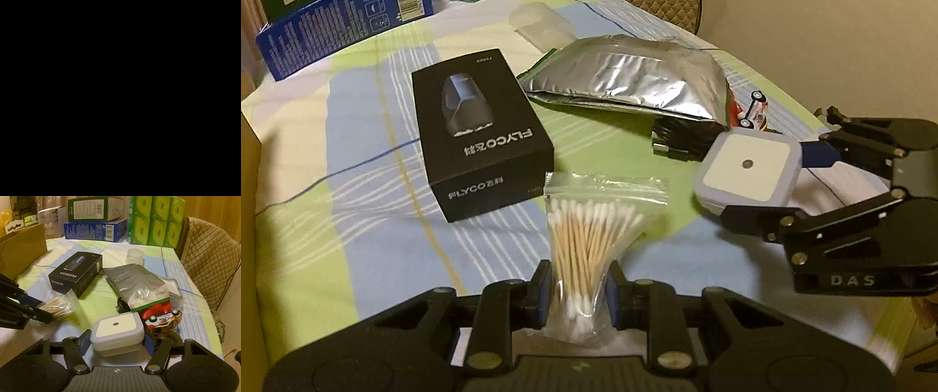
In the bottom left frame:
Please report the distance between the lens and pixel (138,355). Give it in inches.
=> Around 6.6 inches
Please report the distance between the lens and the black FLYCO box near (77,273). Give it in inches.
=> Around 9.7 inches
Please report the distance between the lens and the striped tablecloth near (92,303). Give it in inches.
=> Around 9.7 inches
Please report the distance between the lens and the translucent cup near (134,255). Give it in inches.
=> Around 15.4 inches
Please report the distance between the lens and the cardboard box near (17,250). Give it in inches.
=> Around 10.8 inches
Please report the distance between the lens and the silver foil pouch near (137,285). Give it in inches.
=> Around 8.2 inches
